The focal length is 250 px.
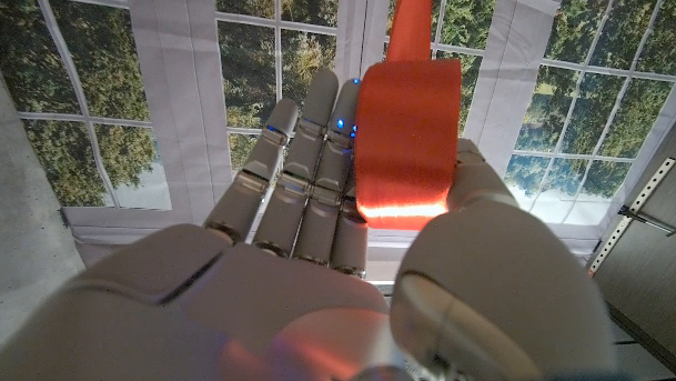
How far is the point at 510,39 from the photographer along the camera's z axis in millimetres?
550

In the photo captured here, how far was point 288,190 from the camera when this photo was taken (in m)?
0.110

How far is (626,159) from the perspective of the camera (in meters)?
0.677

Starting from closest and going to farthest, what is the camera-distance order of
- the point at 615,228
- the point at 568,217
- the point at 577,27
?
the point at 577,27, the point at 568,217, the point at 615,228

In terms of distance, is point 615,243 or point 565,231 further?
point 615,243

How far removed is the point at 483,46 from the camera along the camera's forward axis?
1.799ft

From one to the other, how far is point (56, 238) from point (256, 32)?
0.702 metres

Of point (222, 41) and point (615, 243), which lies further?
point (615, 243)

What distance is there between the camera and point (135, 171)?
0.593 metres

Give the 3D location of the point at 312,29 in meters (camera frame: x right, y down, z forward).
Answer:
(-0.050, -0.296, 0.508)

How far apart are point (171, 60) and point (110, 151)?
0.795ft

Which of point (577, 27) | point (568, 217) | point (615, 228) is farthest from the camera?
point (615, 228)

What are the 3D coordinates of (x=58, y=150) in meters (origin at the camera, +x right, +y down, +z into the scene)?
(-0.606, -0.079, 0.562)

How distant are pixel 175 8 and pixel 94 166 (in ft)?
1.224

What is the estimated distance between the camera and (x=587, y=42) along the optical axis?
1.874ft

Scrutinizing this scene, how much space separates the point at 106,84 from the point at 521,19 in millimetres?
879

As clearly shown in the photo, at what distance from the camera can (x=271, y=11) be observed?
49.3 centimetres

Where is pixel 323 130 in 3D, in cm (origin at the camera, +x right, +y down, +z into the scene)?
(-0.7, -2.7, 12.3)

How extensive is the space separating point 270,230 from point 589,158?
929 mm

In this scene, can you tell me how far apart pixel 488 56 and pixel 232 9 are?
54.5 cm

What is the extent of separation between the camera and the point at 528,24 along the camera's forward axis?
54.4 cm

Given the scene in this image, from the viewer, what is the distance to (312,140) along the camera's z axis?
0.394ft
